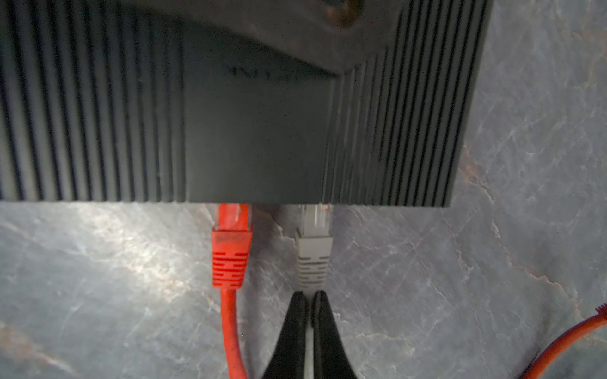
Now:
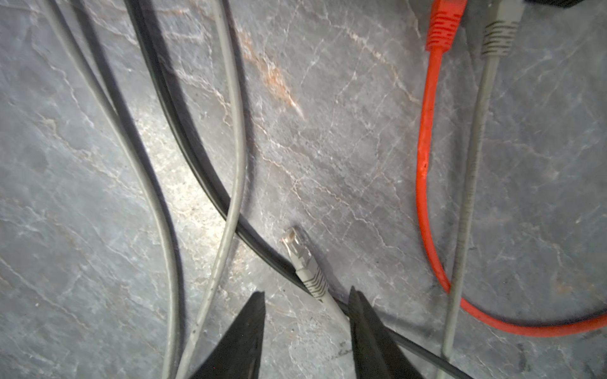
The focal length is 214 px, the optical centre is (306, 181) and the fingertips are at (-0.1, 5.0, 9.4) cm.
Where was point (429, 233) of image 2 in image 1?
out of view
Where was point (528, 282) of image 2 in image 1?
out of view
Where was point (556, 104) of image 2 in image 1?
[406, 292]
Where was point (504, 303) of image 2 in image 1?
out of view
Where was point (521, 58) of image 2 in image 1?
[364, 257]
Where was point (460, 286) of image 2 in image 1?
out of view
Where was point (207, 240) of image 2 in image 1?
out of view
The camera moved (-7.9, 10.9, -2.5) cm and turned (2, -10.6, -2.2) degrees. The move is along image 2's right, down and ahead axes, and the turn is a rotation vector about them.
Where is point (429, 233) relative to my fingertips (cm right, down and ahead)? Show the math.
In image 1: out of view, so can't triangulate
Estimated depth ≈ 13.6 cm
Right of the camera ≈ 7.8 cm
Down from the camera ≈ 3.1 cm
Offset = (right, down, depth) − fingertips = (7.8, 3.1, 13.6) − (-0.1, 5.0, 9.4) = (7.9, -1.9, 4.2) cm
Is that point where the fingertips would close? no
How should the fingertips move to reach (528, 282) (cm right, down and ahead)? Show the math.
In image 1: out of view, so can't triangulate
Estimated depth ≈ 15.3 cm
Right of the camera ≈ 15.9 cm
Down from the camera ≈ 6.8 cm
Offset = (right, down, depth) − fingertips = (15.9, 6.8, 15.3) − (-0.1, 5.0, 9.4) = (16.0, 1.8, 5.9) cm
Is that point where the fingertips would close? no
